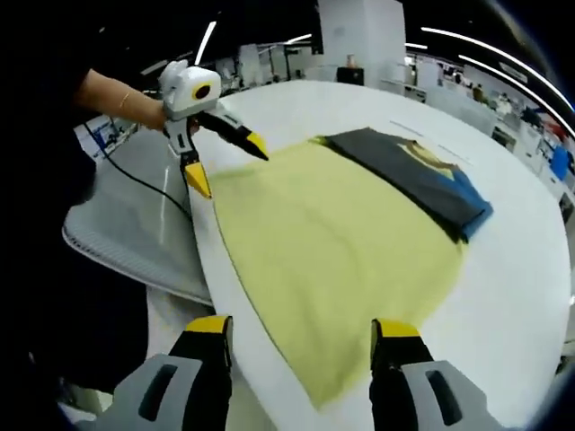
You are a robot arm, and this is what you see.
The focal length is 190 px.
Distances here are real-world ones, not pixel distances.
point 389,132–point 390,197 distance: 29 centimeters
point 317,381 compared to point 448,292, nearer: point 317,381
point 382,82 depth from viewpoint: 191 centimeters
depth at point 389,132: 40 centimeters
distance from camera to point 287,350: 14 centimeters
